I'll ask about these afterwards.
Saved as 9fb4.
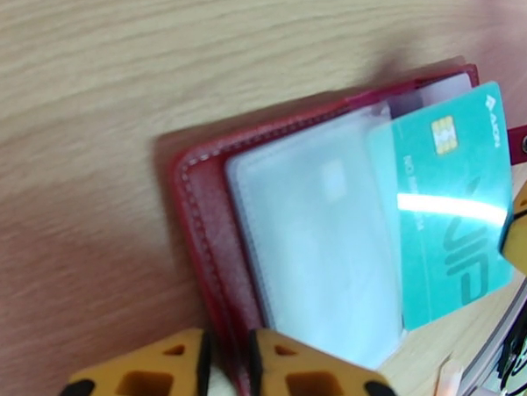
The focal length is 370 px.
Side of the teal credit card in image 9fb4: right.
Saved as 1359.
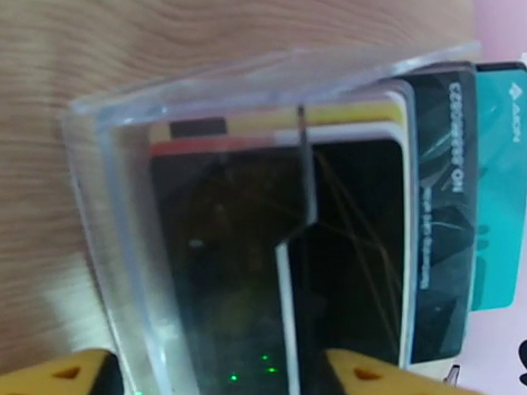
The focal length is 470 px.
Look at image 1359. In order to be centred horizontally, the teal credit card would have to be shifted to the left.
